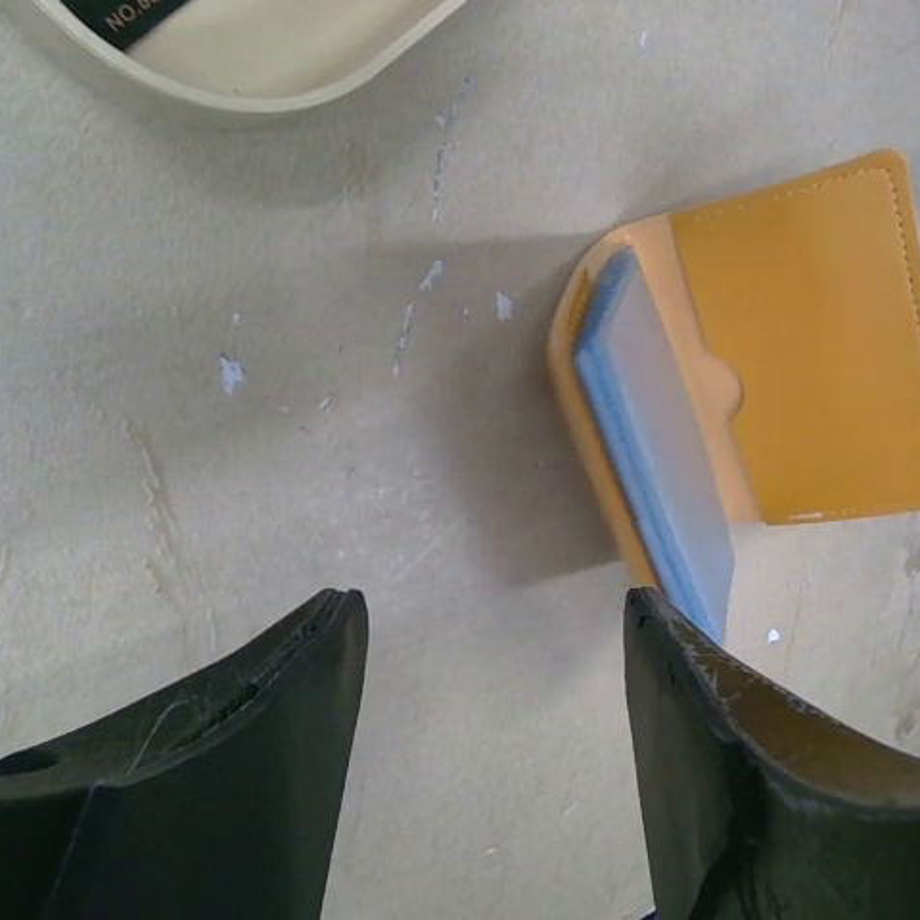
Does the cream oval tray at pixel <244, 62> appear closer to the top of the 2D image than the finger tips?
yes

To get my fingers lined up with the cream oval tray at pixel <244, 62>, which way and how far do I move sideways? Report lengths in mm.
54 millimeters to the left

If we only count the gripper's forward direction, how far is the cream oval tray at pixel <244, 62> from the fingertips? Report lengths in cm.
10 centimeters

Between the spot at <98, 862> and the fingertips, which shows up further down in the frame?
the spot at <98, 862>

